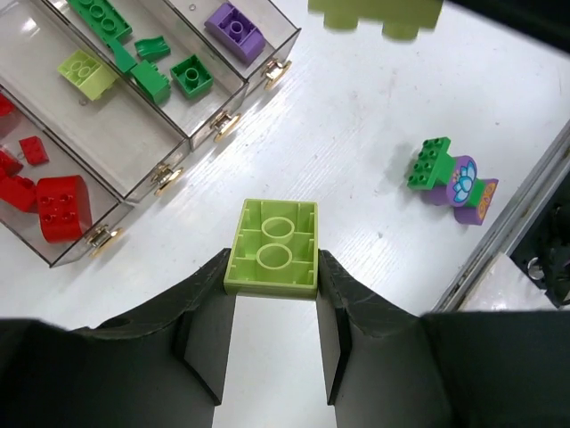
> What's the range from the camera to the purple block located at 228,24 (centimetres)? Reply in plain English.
The image puts the purple block located at 228,24 at a depth of 38.2 centimetres.
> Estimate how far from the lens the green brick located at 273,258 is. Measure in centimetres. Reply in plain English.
The range from the camera to the green brick located at 273,258 is 13.4 centimetres.
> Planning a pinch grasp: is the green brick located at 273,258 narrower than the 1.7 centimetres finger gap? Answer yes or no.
No
